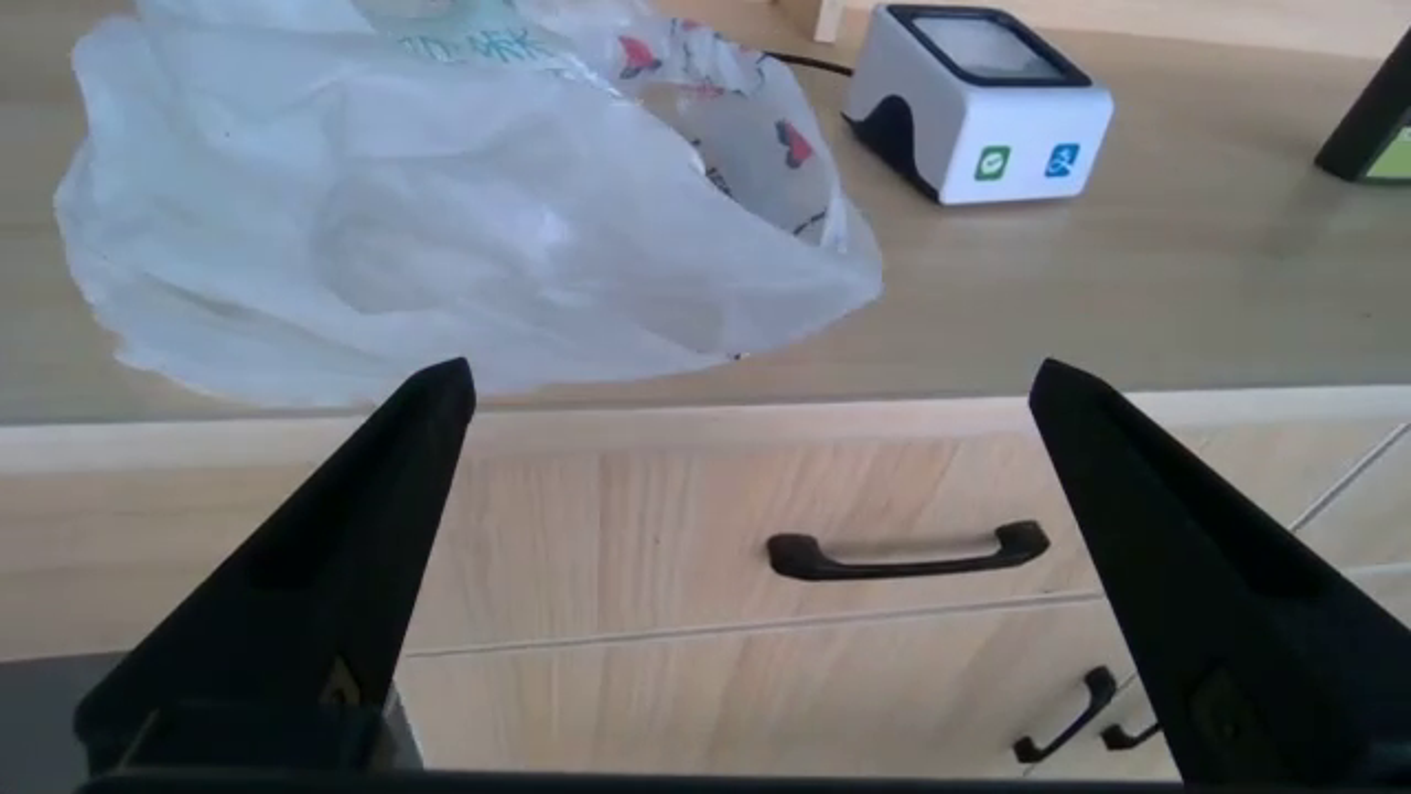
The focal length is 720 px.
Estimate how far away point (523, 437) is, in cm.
21.8
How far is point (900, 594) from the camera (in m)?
0.32
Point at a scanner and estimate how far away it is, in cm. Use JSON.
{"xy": [968, 100], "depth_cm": 32.4}
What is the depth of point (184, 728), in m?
0.06
